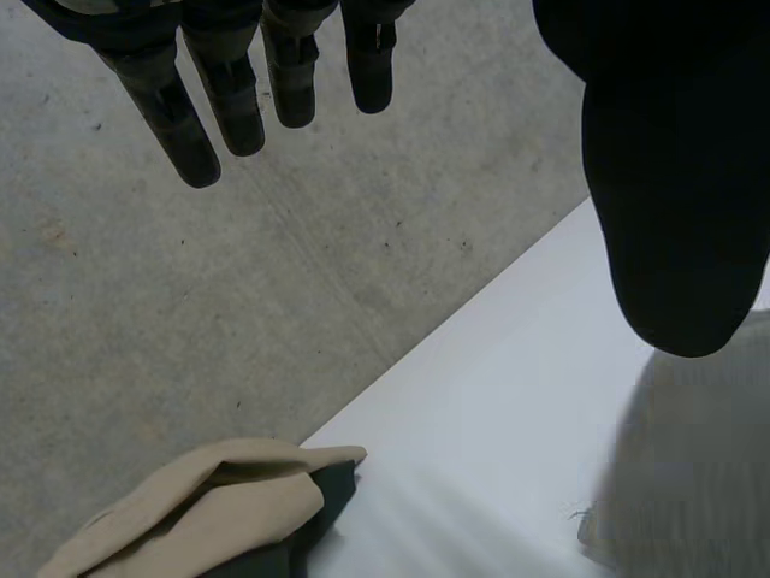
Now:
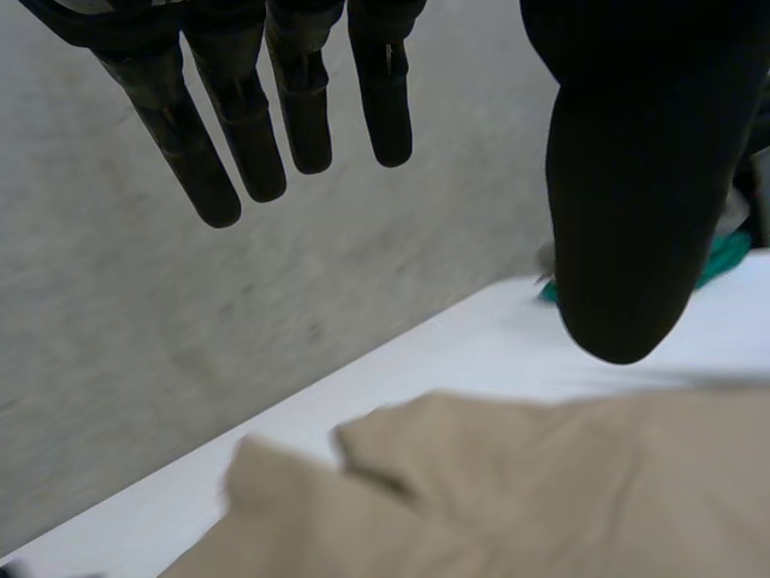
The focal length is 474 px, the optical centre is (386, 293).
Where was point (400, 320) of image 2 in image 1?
[544, 218]
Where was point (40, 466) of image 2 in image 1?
[287, 395]
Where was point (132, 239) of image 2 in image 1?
[298, 206]
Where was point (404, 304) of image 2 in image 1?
[545, 201]
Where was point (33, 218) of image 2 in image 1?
[226, 211]
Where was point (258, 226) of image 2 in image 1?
[393, 166]
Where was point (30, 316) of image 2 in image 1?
[247, 286]
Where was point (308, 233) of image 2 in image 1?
[438, 158]
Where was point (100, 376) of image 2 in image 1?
[306, 322]
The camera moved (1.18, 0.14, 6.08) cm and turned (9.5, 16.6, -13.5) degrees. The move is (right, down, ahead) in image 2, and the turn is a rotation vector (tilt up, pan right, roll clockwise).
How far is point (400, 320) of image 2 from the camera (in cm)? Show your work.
In image 1: (544, 218)
Lens distortion: small
With the camera's turn undone = (544, 218) rotated by (-9.5, -16.6, 13.5) degrees = (405, 320)
Shift in x = 405 − 400 = 5 px, too small to triangulate
Depth ≈ 84.3 cm
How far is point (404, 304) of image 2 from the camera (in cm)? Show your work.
In image 1: (545, 201)
Lens distortion: small
With the camera's turn undone = (545, 201) rotated by (-9.5, -16.6, 13.5) degrees = (409, 305)
Shift in x = 409 − 404 = 5 px, too small to triangulate
Depth ≈ 85.4 cm
